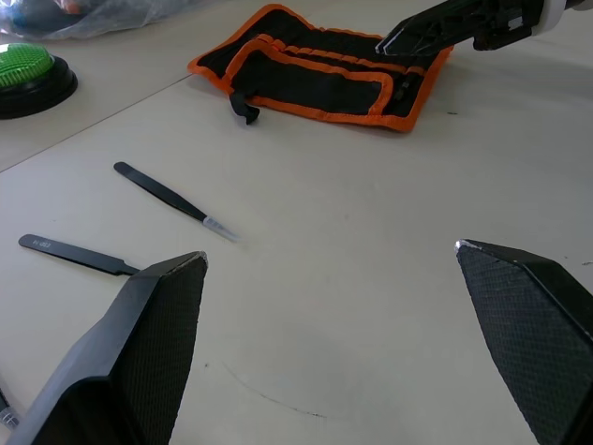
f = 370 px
sensor-to-spot at x=311, y=57 distance (centimeters) = 35.4
range to the spot at x=314, y=57 (centimeters) = 35.4
viewer distance to the spot at x=59, y=129 (centimeters) = 29.8
